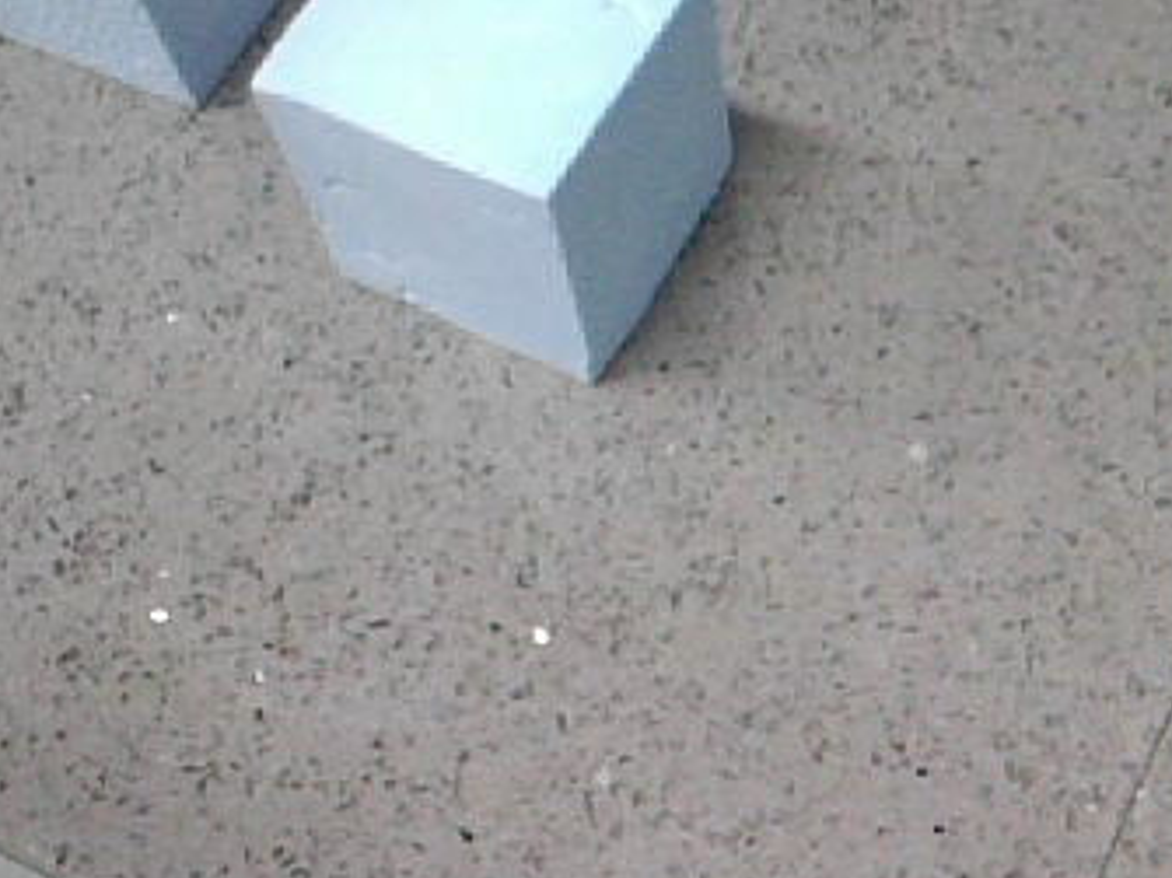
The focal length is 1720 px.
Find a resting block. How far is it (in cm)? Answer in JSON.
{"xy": [495, 96], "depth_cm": 29.7}
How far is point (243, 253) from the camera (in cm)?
36.2
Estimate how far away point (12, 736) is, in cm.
32.1
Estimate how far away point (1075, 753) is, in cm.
30.3
